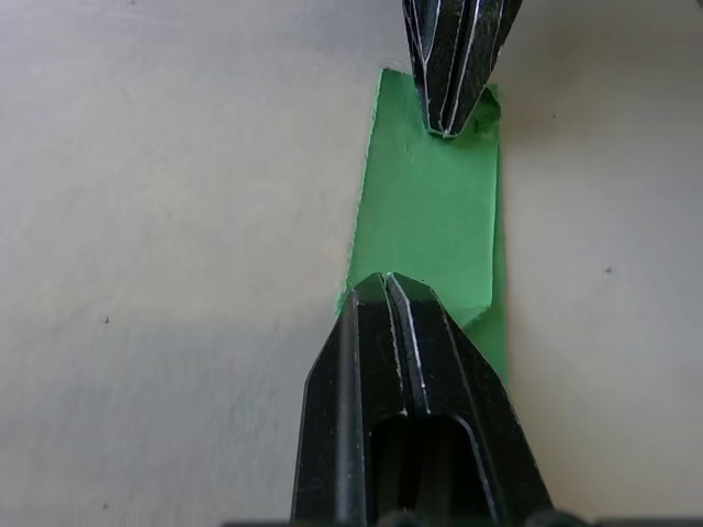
What's the depth to the point at (320, 410)? Tell me briefly. -> About 6.2 centimetres.
Please tell me the depth of the point at (327, 68) as seen from the camera. Tell me briefly. -> Close to 13.4 centimetres.
Which one is more in the foreground, the point at (236, 36) or the point at (391, 212)? Answer in a sentence. -> The point at (391, 212) is closest.
